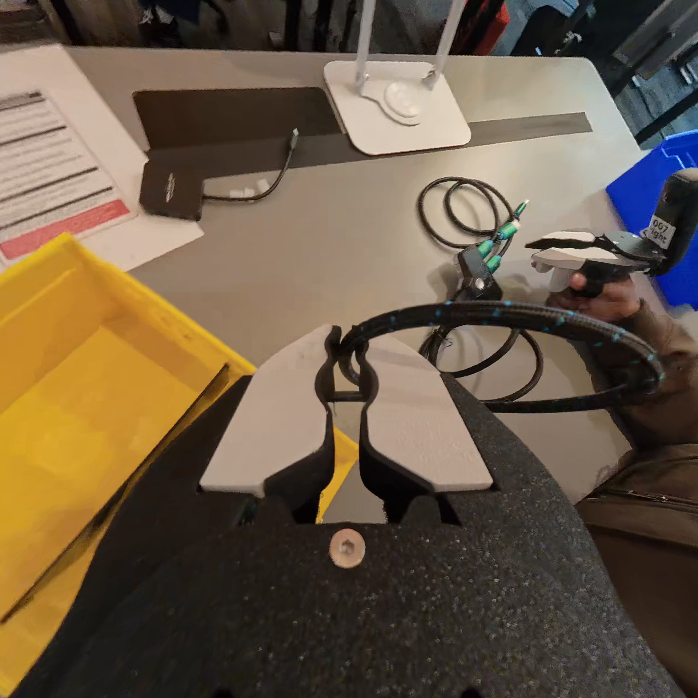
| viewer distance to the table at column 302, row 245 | 37.6 cm. |
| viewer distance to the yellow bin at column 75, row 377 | 27.8 cm. |
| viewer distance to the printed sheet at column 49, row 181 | 30.9 cm. |
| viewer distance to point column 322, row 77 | 44.5 cm. |
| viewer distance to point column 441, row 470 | 6.6 cm. |
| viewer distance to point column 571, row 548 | 5.3 cm. |
